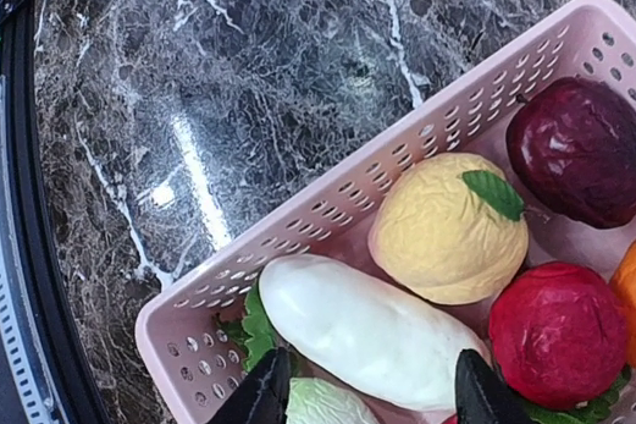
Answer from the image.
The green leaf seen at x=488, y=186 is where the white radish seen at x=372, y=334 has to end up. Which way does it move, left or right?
Right
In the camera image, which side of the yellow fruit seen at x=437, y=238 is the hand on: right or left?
Left
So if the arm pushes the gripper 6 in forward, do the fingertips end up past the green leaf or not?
Yes
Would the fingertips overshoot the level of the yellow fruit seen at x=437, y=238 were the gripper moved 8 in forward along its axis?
Yes
